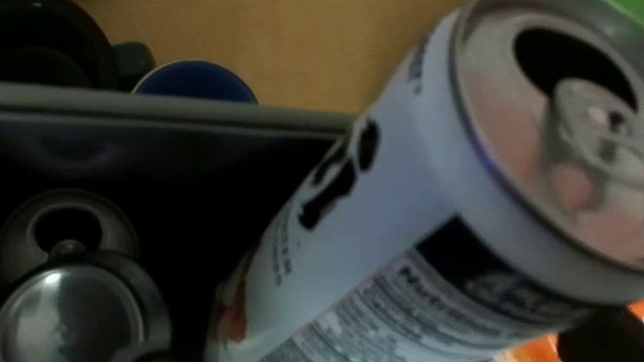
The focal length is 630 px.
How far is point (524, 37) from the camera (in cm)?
9.9
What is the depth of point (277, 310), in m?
0.144
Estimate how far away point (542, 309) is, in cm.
9.6
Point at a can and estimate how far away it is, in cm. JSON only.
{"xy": [519, 196], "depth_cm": 8.4}
